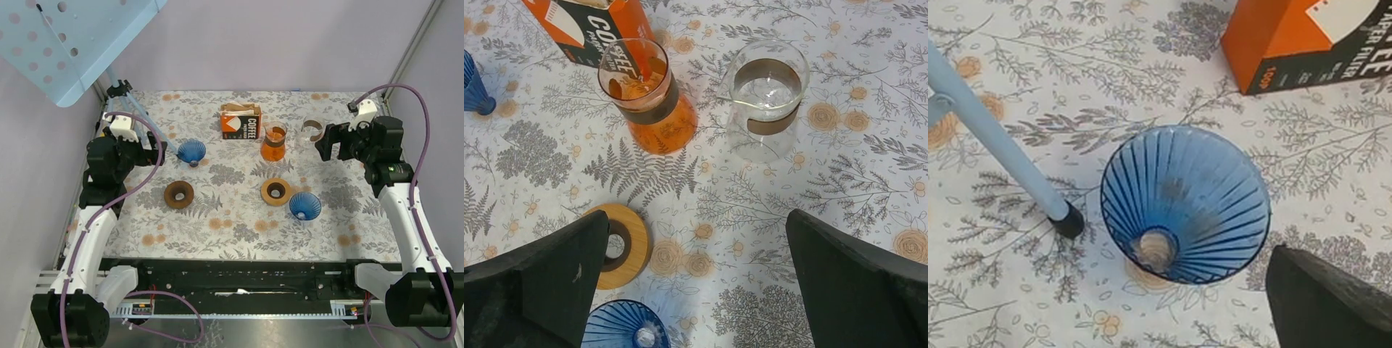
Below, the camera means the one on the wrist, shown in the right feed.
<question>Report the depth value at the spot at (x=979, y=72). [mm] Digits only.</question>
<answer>451</answer>
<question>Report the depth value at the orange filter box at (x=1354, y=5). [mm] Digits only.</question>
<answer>421</answer>
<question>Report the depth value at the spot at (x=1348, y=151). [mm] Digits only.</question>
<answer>479</answer>
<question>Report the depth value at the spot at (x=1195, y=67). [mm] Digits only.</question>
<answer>489</answer>
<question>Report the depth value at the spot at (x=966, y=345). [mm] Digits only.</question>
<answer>360</answer>
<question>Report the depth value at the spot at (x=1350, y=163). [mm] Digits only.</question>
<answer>474</answer>
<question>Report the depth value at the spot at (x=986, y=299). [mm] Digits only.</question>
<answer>376</answer>
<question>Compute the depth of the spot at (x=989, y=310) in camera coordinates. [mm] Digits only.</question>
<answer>373</answer>
